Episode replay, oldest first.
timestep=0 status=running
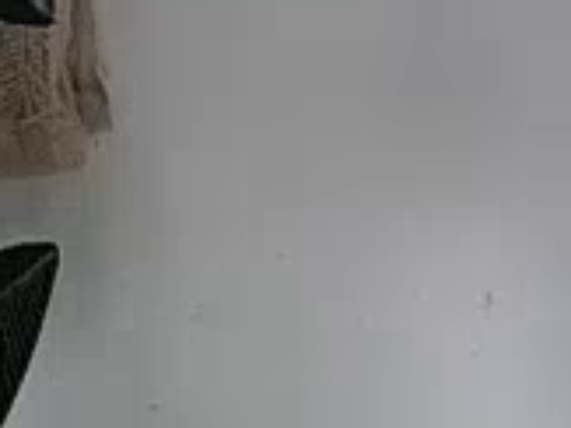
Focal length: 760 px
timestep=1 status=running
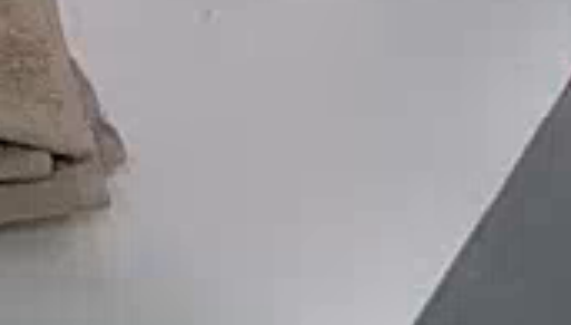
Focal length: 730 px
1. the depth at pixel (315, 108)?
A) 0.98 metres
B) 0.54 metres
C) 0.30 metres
C)
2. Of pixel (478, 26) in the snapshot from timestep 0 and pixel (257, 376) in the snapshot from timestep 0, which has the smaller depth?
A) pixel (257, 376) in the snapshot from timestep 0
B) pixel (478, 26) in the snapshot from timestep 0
A)
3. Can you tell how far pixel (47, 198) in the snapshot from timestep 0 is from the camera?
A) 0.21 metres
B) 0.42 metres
A)
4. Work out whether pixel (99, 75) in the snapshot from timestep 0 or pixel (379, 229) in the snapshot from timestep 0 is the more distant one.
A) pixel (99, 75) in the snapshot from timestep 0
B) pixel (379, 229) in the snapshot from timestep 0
B)
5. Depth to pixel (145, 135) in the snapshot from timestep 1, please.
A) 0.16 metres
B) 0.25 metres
B)
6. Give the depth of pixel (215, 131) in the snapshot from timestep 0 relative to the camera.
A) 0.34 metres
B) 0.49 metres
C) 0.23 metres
C)
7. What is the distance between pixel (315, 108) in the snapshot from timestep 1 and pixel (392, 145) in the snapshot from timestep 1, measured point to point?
0.03 metres.
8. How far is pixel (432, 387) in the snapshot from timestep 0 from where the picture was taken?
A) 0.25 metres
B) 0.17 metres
A)
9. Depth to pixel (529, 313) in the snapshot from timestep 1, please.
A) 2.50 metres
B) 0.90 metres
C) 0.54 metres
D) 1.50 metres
D)
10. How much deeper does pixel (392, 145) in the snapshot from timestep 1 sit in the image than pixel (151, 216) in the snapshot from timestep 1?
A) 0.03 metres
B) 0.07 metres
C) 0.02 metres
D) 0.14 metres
B)
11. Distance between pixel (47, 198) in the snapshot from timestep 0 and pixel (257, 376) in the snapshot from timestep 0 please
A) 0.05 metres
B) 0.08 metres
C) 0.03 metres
B)
